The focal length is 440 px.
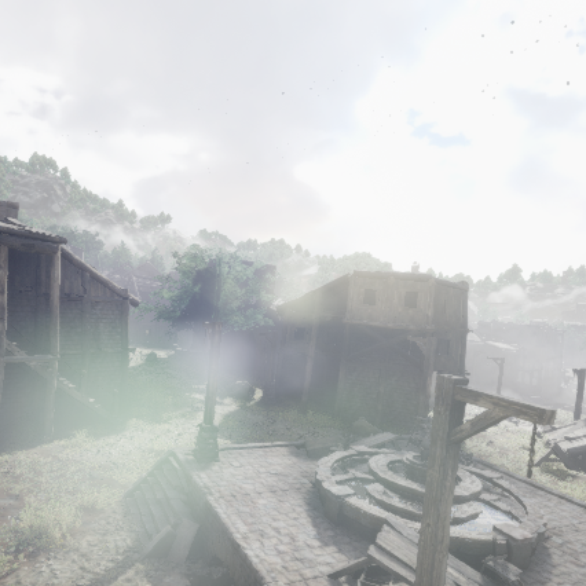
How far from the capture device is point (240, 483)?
43.1 ft

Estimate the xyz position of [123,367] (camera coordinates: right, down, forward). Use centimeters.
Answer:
(-993, 446, 2463)

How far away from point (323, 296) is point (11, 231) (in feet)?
71.5

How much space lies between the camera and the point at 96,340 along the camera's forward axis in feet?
76.7

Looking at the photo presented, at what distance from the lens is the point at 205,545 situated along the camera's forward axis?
11.2m

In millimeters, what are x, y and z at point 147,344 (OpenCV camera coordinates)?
(-17573, 6433, 51403)

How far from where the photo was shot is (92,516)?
12831 millimetres

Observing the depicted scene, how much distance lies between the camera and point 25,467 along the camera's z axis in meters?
15.6

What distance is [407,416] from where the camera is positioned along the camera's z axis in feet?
91.7

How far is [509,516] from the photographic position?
39.2ft

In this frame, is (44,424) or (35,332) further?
(35,332)

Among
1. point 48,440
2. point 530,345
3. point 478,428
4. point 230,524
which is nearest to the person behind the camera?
point 478,428

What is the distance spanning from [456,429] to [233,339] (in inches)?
1529

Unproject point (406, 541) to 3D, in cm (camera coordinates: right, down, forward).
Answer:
(239, 533, 924)

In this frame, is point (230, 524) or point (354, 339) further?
point (354, 339)

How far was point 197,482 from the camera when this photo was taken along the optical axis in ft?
41.3

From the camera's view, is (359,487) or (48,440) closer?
(359,487)

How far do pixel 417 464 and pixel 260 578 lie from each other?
5910mm

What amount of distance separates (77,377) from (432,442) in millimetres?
21242

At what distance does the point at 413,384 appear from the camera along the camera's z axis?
28.0 meters

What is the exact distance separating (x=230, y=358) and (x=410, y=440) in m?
27.3

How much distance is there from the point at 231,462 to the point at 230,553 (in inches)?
190

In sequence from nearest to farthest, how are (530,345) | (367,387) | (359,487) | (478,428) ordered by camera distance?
1. (478,428)
2. (359,487)
3. (367,387)
4. (530,345)
